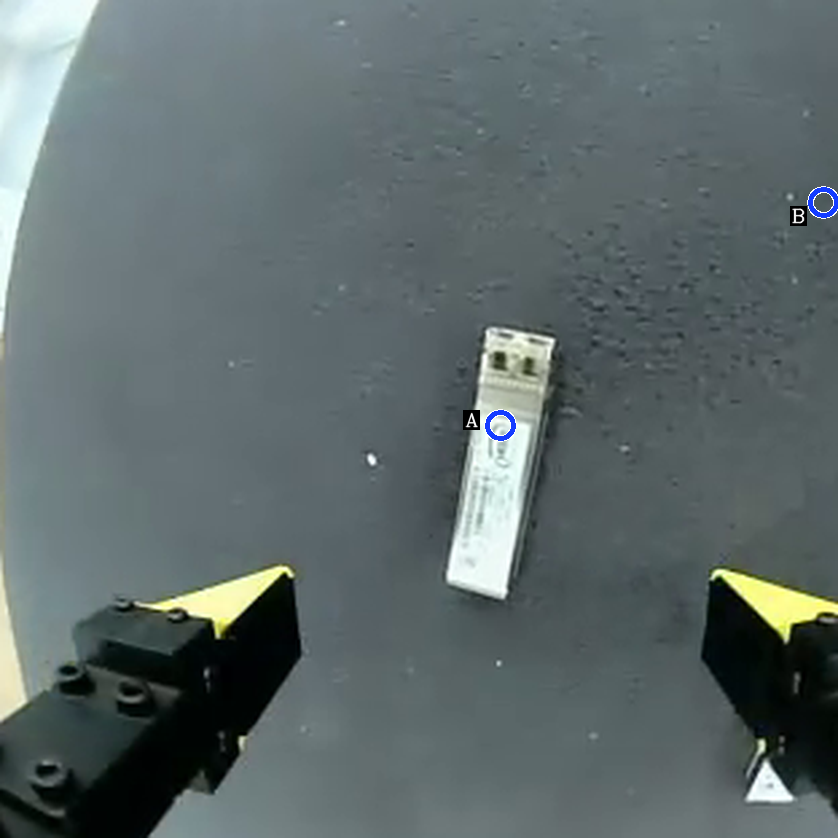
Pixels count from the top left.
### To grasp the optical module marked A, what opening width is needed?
15 mm

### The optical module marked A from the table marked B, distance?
86 mm

